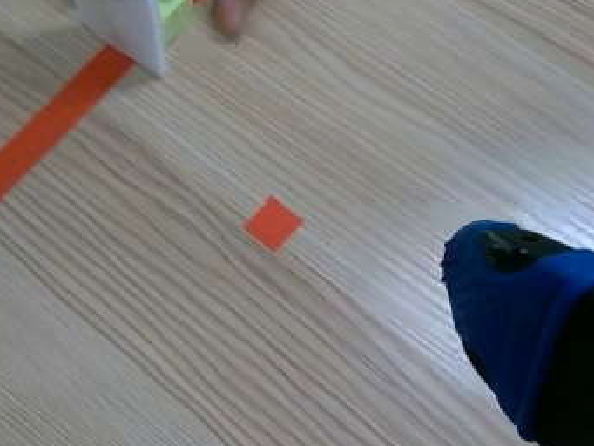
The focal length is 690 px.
What distance is the small green block @ (x=175, y=6) from the camera at? [mm] Answer in JSON.
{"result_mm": 321}
distance from the surface at (x=138, y=239) to the small green block @ (x=175, y=6)? [mm] Answer in JSON.
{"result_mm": 113}
So how far is the surface at (x=387, y=297) from the surface at (x=67, y=349)? [mm] Answer in JSON.
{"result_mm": 140}
Compute the depth of the surface at (x=453, y=87) in camera coordinates. [mm] Answer in JSON.
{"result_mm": 335}
Say the depth of the surface at (x=157, y=61). [mm] Answer in JSON.
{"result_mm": 322}
